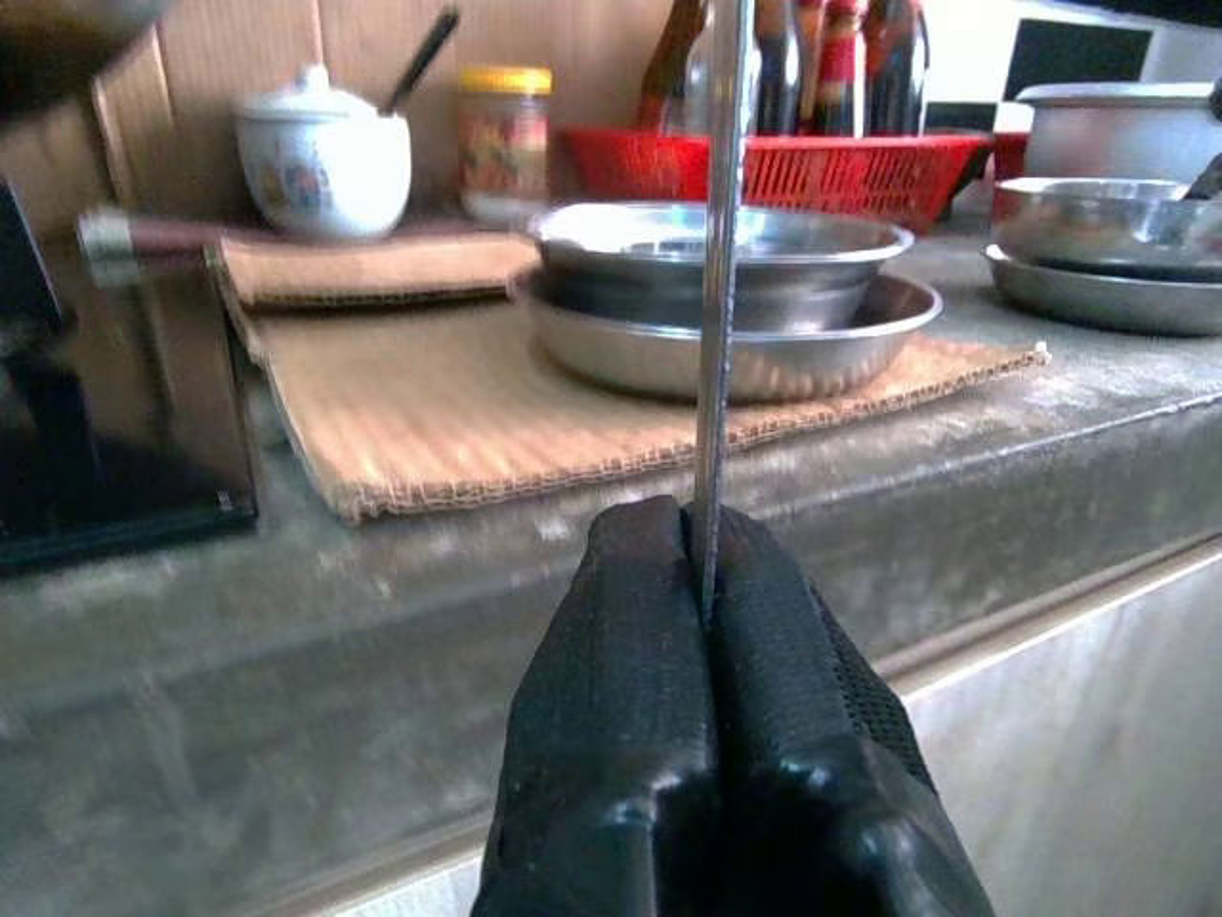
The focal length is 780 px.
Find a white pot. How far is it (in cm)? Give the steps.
Pixel: (325, 161)
Edge pixels: (241, 152), (409, 152)
Size in pixels = 409 - 241 = 168 px
True size ≈ 11.5 cm
Distance = focal length * true size / size in pixels = 780 * 11.5 / 168 = 53.4 cm
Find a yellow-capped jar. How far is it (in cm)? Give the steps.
Pixel: (503, 106)
Edge pixels: (500, 224), (506, 68)
Size in pixels = sqrt((506 - 500)^2 + (224 - 68)^2) = 156 px
True size ≈ 11.8 cm
Distance = focal length * true size / size in pixels = 780 * 11.8 / 156 = 59.0 cm
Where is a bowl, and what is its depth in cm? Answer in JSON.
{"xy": [1114, 228], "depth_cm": 39.0}
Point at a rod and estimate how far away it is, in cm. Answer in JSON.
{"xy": [732, 109], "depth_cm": 6.5}
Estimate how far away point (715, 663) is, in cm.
6.8
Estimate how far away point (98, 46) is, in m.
0.300
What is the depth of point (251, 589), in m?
0.179
